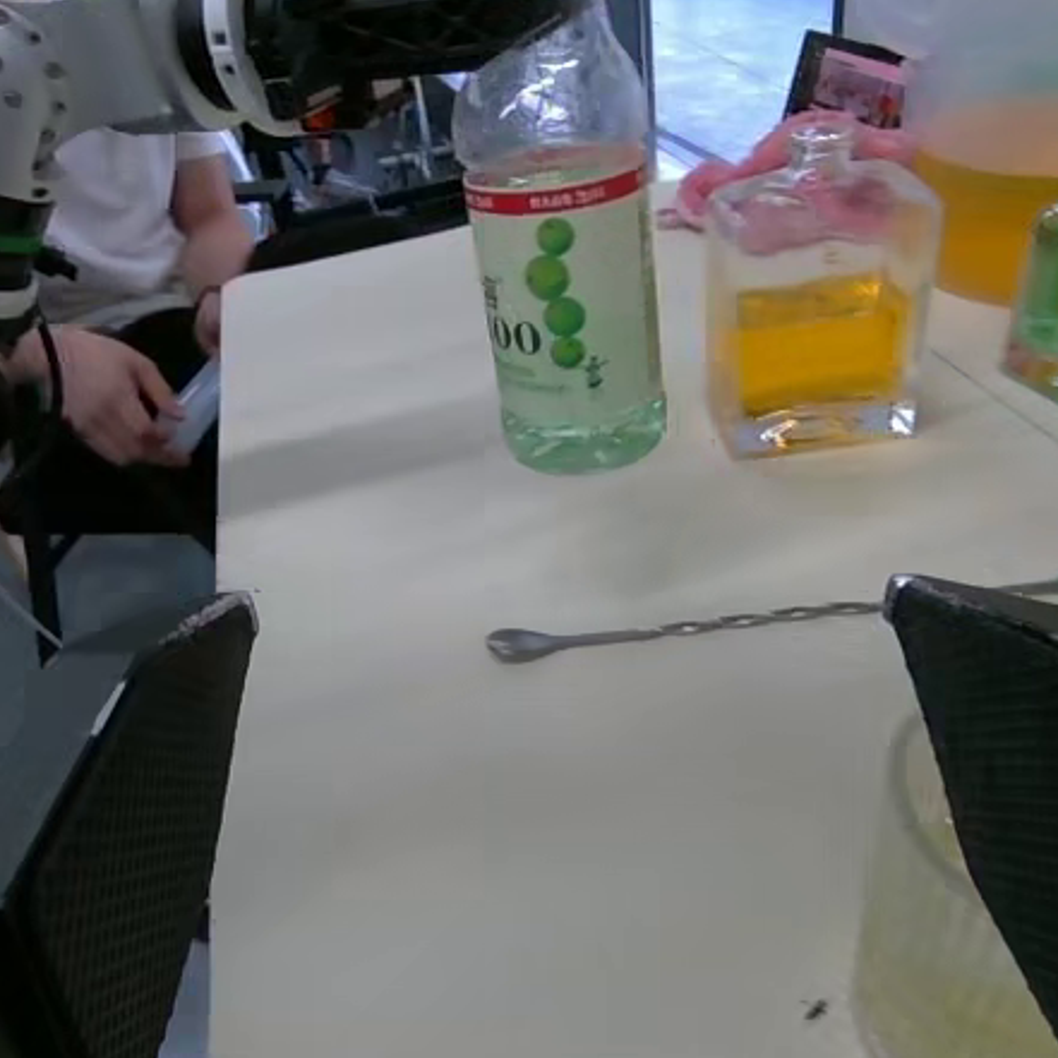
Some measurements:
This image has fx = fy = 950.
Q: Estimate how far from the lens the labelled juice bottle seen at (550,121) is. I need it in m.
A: About 0.337 m
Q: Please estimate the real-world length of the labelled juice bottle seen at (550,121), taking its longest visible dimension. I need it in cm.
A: About 17.9 cm
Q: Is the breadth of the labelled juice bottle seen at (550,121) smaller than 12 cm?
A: Yep
